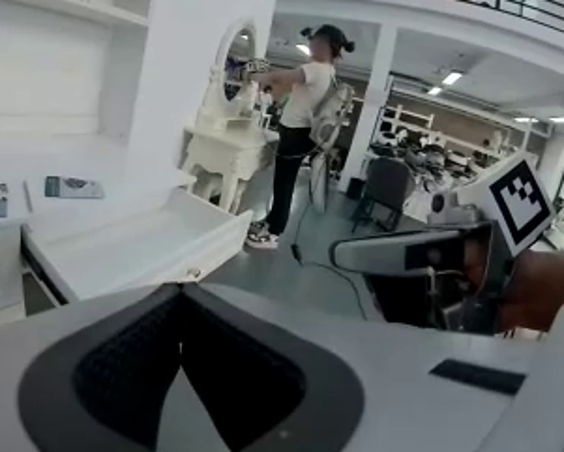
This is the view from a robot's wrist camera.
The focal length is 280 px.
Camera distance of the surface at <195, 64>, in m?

1.487

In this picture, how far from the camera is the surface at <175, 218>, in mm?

906

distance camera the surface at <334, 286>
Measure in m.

2.108

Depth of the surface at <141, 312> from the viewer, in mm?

82

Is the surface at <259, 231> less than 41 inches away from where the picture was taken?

No.

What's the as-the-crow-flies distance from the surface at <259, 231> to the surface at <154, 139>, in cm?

110.7

